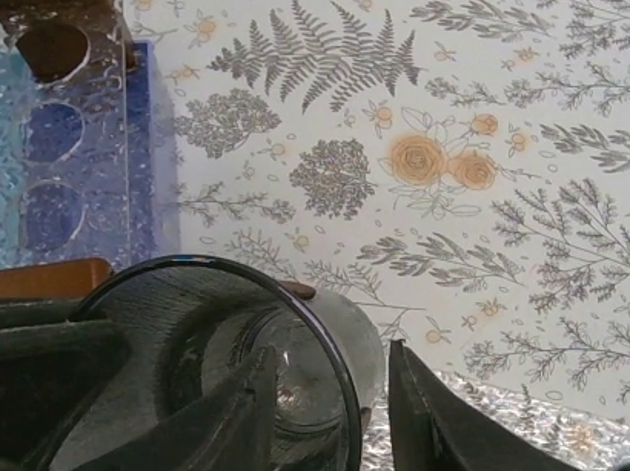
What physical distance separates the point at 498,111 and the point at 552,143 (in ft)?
0.15

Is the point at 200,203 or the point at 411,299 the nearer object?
the point at 411,299

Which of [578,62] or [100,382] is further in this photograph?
[578,62]

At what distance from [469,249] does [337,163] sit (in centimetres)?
11.0

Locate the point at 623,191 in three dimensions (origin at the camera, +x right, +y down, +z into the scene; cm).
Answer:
(21.5, -3.1, 41.5)

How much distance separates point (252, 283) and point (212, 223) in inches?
11.17

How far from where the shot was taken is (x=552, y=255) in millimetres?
399

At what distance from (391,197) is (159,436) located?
34.4 centimetres

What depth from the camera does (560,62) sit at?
0.46 m

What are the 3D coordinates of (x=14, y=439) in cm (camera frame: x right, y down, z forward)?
(-6.6, 4.5, 13.1)

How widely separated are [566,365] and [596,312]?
0.04 m

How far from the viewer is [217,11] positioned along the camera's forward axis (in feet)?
1.59

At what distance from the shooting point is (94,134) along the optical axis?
11.58 inches

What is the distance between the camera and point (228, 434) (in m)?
0.09

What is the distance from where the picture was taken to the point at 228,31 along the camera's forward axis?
47.8cm

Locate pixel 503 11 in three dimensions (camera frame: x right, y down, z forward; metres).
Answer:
(0.146, -0.173, 0.476)

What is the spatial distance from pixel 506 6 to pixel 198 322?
0.40m

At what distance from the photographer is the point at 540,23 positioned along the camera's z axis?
0.47 metres

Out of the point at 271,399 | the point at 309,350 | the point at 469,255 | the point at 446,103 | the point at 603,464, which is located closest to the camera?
the point at 271,399

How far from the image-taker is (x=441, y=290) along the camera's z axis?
39.3 cm

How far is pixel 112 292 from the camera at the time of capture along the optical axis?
0.15m

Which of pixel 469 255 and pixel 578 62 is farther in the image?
pixel 578 62

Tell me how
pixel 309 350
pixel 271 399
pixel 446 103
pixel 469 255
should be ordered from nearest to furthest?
pixel 271 399 → pixel 309 350 → pixel 469 255 → pixel 446 103
